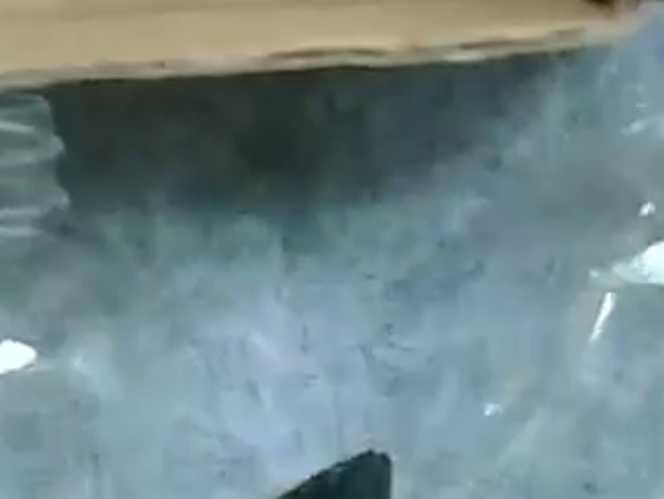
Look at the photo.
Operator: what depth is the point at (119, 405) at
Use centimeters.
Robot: 15.4cm
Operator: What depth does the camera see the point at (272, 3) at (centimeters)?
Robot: 13.2cm
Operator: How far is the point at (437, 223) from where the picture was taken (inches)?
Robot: 5.4in
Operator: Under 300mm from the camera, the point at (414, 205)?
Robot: yes
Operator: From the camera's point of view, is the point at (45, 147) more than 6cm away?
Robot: yes
